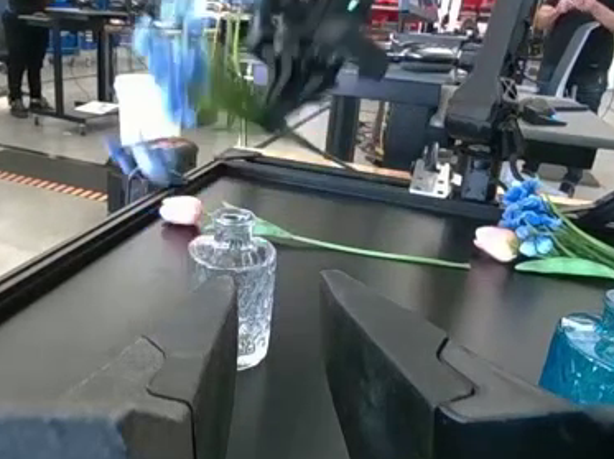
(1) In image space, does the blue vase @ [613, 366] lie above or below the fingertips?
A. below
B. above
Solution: A
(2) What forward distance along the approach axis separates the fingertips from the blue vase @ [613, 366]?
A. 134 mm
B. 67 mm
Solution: A
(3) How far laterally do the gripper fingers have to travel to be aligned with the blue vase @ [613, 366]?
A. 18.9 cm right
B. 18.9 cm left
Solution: A
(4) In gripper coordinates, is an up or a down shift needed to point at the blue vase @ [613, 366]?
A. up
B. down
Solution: B
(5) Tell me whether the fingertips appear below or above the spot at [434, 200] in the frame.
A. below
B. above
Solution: A
